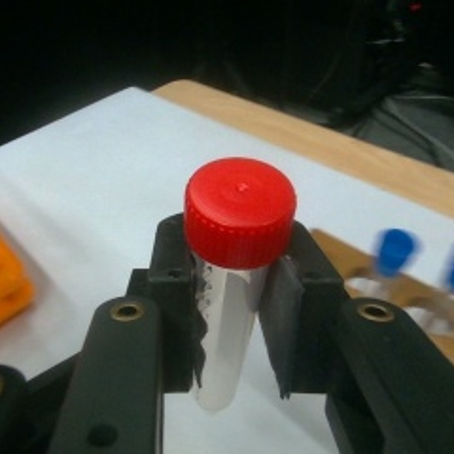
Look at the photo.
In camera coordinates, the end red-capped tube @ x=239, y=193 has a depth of 76mm.
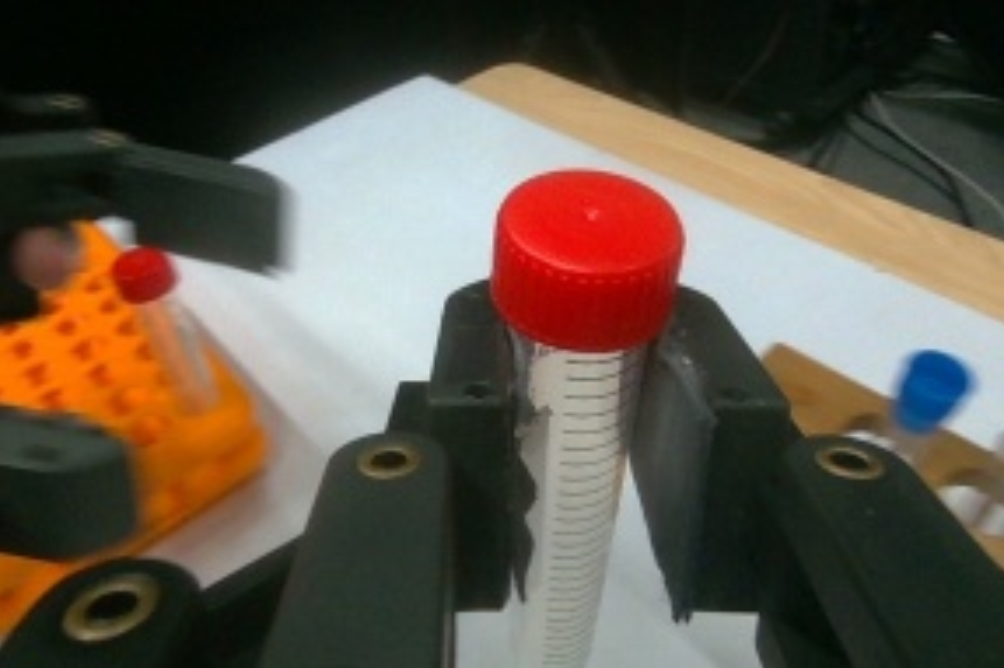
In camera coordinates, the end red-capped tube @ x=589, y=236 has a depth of 70mm.
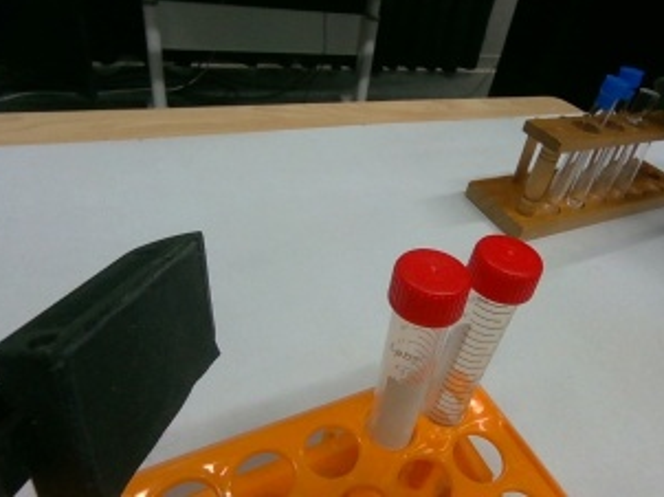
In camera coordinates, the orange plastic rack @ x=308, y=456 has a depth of 153mm.
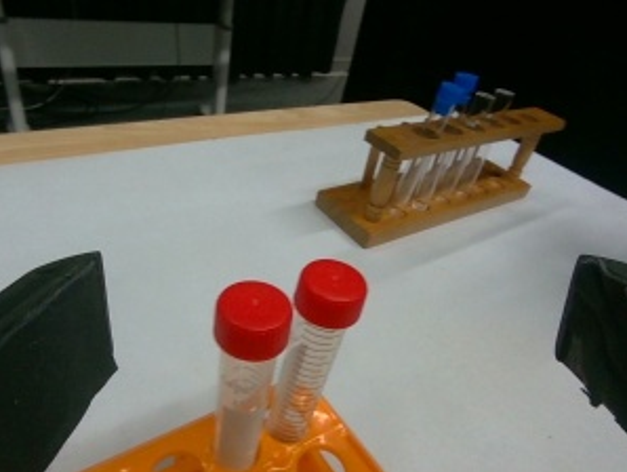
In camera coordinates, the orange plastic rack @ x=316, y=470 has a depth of 182mm.
